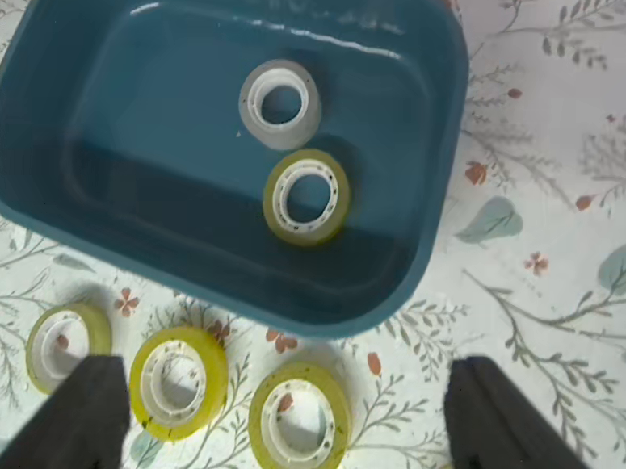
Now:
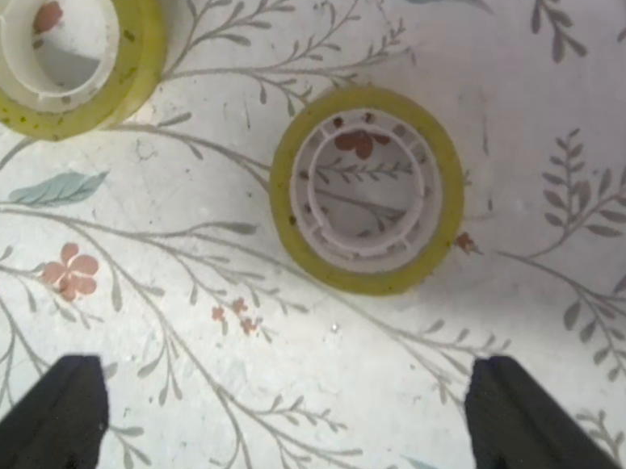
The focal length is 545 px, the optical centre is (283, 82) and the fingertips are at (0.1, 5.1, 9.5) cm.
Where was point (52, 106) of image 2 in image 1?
[296, 468]
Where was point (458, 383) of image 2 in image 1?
out of view
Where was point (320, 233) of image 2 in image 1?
out of view
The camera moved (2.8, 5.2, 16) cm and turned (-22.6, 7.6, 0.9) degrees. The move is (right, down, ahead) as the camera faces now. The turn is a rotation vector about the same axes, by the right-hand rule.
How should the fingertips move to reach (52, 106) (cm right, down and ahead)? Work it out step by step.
Same point in image 1: (296, 468)
Lens distortion: small
Without the rotation = (296, 468) rotated by (22.6, -7.6, -0.9) degrees = (230, 206)
Disparity in x = 230 − 52 = 178 px
Pixels from centre = 230 − 283 = -53 px
Depth = (focal length × move right − pixels from centre × move ahead) ÷ disparity = (545 × 2.8 − (-53) × 16) ÷ 178 = (1526 − (-848)) ÷ 178 = 2374 ÷ 178 = 13.3 cm
Right of the camera = (x − centre x) × depth ÷ focal length = (52 − 283) × 13.3 ÷ 545 = -5.6 cm
Down from the camera = (y − centre y) × depth ÷ focal length = (106 − 82) × 13.3 ÷ 545 = 0.6 cm
From the fingertips = (right, down, depth) − fingertips = (-5.6, 0.6, 13.3) − (0.1, 5.1, 9.5) = (-5.7, -4.5, 3.8) cm
Between the fingers? no
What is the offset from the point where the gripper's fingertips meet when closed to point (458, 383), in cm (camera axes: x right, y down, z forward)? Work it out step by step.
Same point in image 1: out of view, so can't triangulate
Depth ≈ 14.2 cm
Right of the camera ≈ 4.6 cm
Down from the camera ≈ 7.3 cm
From the fingertips = (right, down, depth) − fingertips = (4.6, 7.3, 14.2) − (0.1, 5.1, 9.5) = (4.5, 2.2, 4.7) cm
Between the fingers? no
